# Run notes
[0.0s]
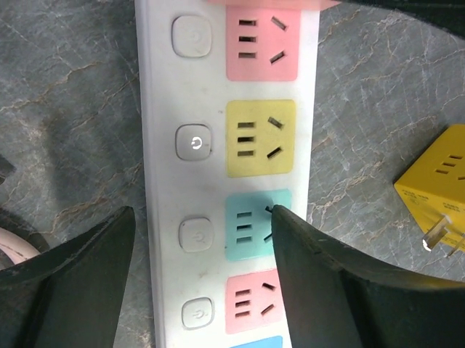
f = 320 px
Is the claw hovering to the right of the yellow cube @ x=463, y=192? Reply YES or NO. NO
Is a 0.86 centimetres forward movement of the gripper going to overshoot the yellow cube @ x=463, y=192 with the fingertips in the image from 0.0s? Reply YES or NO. NO
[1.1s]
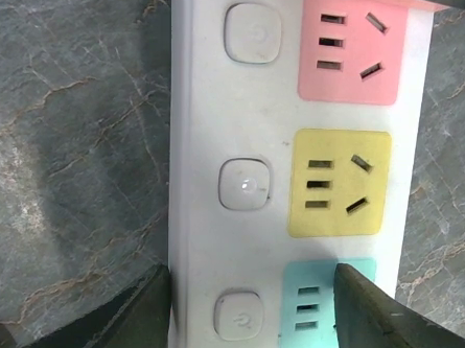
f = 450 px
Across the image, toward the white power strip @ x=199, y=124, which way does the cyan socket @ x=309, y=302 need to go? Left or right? left
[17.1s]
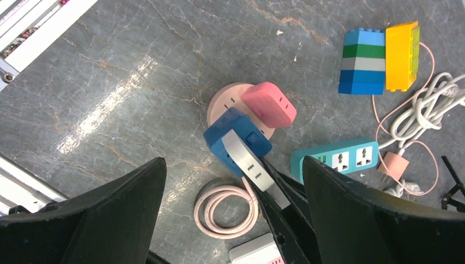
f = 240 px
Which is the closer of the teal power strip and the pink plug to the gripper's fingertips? the pink plug
